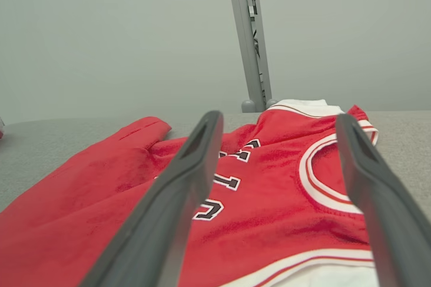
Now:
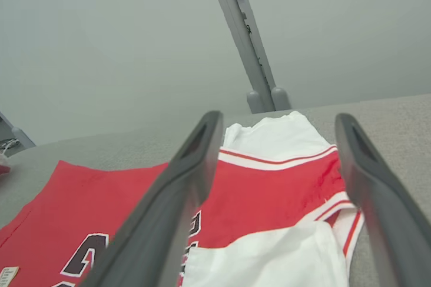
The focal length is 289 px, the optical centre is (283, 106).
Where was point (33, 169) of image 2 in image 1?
[30, 138]
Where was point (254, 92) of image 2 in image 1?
[250, 101]
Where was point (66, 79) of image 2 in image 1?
[60, 65]
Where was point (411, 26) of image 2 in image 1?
[401, 60]
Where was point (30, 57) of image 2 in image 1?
[27, 38]
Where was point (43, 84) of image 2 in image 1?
[33, 67]
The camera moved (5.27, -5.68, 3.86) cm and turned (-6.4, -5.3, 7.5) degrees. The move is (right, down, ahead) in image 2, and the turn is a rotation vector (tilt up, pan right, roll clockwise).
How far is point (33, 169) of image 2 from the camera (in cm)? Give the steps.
Same point in image 1: (30, 138)
Lens distortion: too large to triangulate
Depth ≈ 48.8 cm
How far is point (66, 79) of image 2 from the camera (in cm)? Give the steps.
Same point in image 1: (60, 65)
Lens distortion: too large to triangulate
Depth ≈ 88.0 cm
